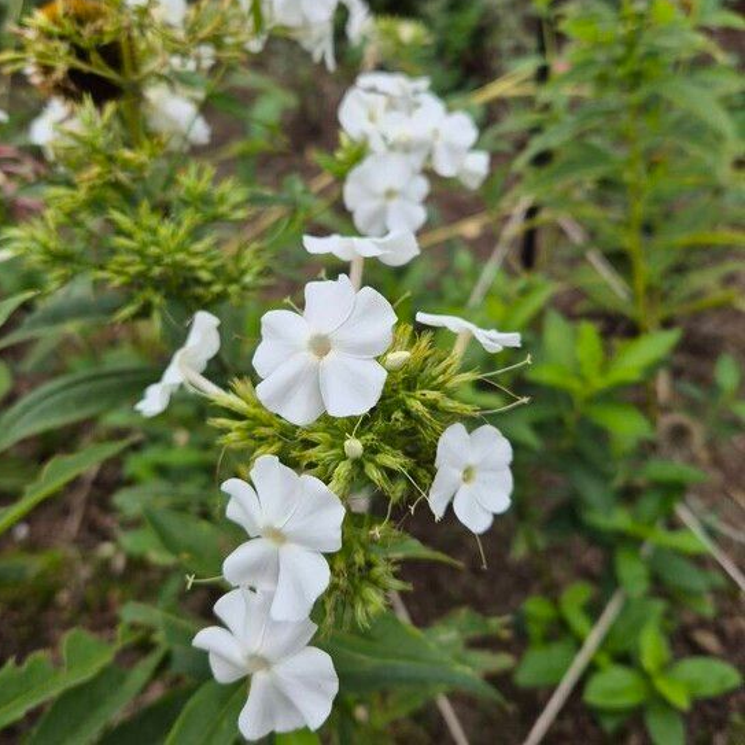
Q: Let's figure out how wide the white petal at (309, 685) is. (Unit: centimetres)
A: 1.0 cm.
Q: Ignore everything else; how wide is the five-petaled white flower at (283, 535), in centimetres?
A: 3.0 cm.
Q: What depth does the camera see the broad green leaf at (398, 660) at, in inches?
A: 10.9 in.
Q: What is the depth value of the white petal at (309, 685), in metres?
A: 0.231 m.
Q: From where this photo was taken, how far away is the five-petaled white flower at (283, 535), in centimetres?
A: 22.6 cm.
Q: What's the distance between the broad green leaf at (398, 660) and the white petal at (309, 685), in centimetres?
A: 5.0 cm.
